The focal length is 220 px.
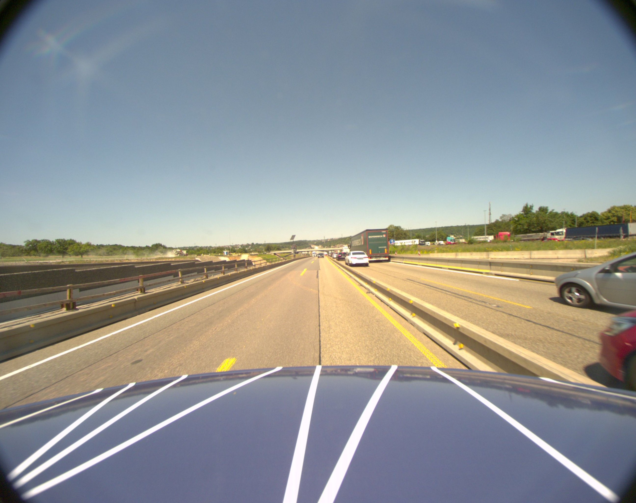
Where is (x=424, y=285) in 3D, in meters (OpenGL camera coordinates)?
(4.68, -1.40, -9.88)

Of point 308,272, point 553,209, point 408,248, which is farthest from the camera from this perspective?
point 553,209

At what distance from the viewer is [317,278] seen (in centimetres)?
1385

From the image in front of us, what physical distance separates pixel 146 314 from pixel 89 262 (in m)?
106

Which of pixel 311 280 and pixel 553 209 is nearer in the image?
pixel 311 280

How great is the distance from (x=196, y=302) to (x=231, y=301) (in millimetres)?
1559

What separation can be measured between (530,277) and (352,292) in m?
7.46

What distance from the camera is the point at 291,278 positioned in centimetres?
1440

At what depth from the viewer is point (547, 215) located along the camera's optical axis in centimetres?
6361

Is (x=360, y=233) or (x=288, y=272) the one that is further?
(x=360, y=233)

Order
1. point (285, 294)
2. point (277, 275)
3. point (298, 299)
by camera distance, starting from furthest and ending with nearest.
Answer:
point (277, 275) > point (285, 294) > point (298, 299)

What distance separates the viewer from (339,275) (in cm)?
1504

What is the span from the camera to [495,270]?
11.3 metres

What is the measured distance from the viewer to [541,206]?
76.3 meters

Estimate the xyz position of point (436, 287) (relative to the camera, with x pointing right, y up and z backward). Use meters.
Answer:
(4.91, -1.41, -9.37)

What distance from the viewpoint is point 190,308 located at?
7309 millimetres

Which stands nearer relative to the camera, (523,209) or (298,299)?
(298,299)

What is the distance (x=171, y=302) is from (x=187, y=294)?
3.26 feet

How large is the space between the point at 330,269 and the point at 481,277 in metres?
11.5

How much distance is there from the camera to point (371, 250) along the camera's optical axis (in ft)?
82.9

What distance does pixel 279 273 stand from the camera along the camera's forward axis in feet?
59.0

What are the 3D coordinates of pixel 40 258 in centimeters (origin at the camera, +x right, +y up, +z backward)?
(-9907, -164, -7923)

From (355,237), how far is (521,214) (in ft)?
263
